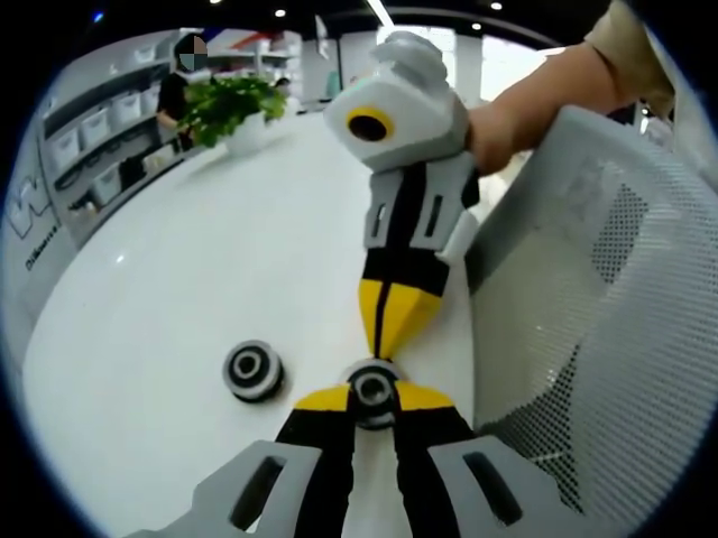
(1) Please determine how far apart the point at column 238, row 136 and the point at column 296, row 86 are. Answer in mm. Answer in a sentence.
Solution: The 3D distance between the point at column 238, row 136 and the point at column 296, row 86 comes to 4002 mm.
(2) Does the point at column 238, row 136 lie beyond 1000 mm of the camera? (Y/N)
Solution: N
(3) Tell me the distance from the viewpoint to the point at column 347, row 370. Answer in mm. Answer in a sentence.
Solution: The camera is separated from the point at column 347, row 370 by 134 mm.
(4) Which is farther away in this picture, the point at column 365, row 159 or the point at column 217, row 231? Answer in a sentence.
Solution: Comparing the point at column 217, row 231 and the point at column 365, row 159, the more distant object is the point at column 217, row 231.
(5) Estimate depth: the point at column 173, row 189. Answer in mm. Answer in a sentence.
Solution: Relative to the camera, the point at column 173, row 189 sits at a depth of 504 mm.
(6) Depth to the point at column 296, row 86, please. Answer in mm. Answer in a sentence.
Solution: The z-distance from the camera to the point at column 296, row 86 is 3138 mm.
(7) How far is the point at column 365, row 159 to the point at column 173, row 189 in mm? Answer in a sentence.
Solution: The real-world distance between the point at column 365, row 159 and the point at column 173, row 189 is approximately 704 mm.
